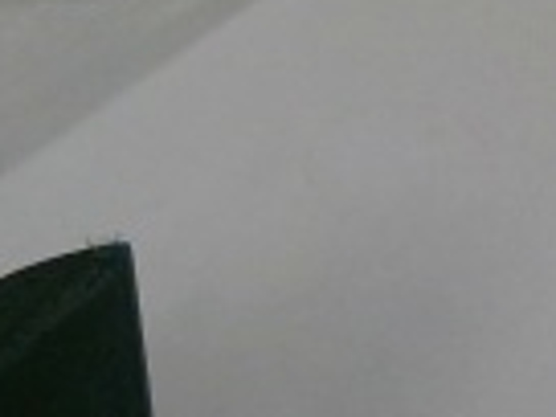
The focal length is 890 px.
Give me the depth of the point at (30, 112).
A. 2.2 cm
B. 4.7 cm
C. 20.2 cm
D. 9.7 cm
C
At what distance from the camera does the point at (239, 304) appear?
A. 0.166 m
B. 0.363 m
A
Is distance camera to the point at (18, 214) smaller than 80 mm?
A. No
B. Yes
A
